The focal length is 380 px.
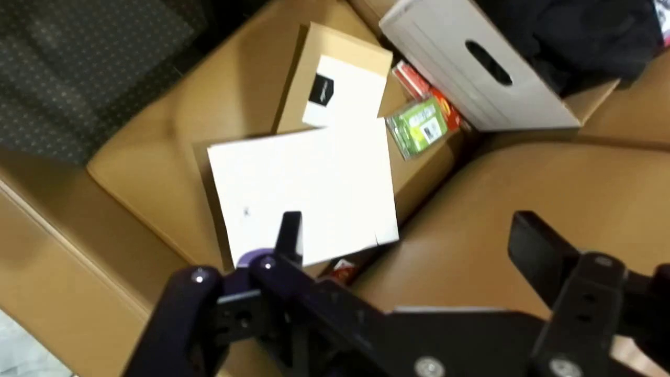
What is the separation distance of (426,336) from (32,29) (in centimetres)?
135.5

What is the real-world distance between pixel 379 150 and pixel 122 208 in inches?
18.26

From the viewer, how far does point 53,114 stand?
1.037 metres

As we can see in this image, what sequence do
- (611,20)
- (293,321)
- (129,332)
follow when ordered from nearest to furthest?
1. (293,321)
2. (129,332)
3. (611,20)

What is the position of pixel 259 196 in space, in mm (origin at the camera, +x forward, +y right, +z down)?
(672, -137, 12)

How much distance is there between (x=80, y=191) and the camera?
22.34 inches

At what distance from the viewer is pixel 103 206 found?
0.595 m

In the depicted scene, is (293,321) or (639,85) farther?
(639,85)

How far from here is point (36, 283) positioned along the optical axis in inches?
16.53

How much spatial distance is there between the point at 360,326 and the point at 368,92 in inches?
25.80

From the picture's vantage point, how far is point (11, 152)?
48.4cm

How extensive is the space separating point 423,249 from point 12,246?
1.780 feet

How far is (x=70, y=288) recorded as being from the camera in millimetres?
426

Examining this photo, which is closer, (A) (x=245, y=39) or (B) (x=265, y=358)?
(B) (x=265, y=358)

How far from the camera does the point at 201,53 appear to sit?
3.595ft

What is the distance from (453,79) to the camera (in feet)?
2.311

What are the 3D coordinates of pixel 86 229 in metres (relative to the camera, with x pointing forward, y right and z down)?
(0.474, -0.310, 0.049)
